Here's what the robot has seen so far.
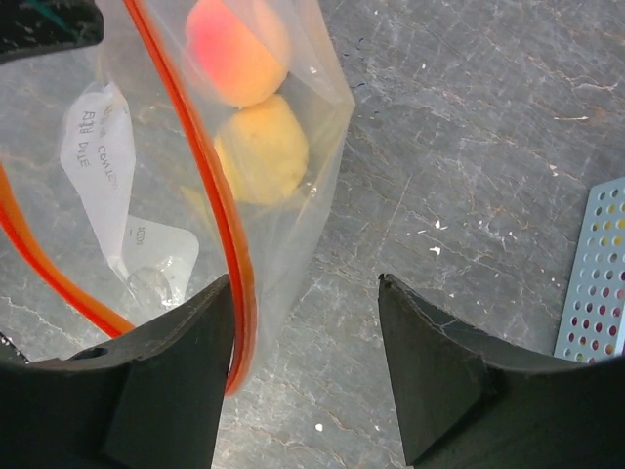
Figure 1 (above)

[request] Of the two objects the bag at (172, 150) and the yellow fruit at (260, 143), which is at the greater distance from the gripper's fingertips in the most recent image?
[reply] bag
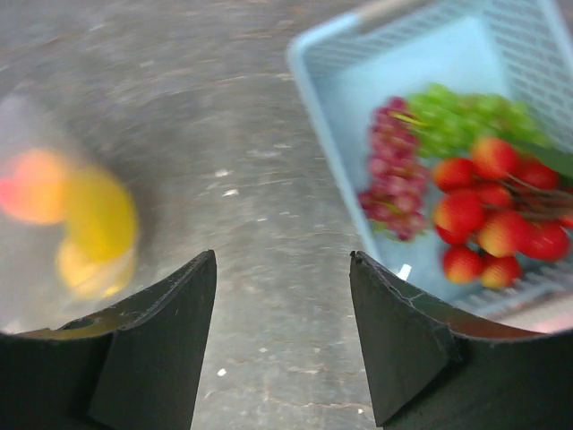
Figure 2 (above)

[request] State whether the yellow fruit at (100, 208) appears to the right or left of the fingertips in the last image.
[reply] left
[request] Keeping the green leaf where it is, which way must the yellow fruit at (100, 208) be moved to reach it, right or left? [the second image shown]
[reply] right
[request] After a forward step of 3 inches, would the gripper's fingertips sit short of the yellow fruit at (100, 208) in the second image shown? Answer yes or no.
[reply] Yes.
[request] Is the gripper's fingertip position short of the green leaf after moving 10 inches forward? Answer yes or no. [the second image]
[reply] No.
